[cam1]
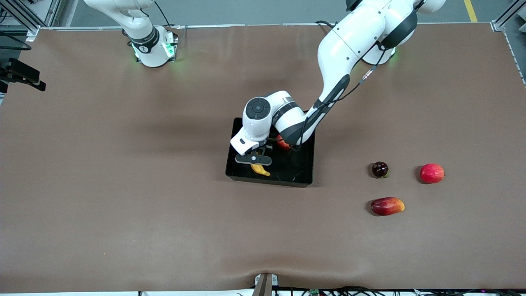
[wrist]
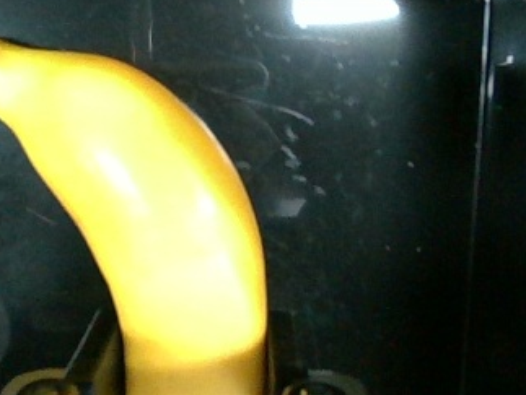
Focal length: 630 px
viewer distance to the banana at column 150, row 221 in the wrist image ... 138mm.
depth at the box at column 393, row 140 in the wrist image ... 181mm.
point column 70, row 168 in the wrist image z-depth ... 140mm.
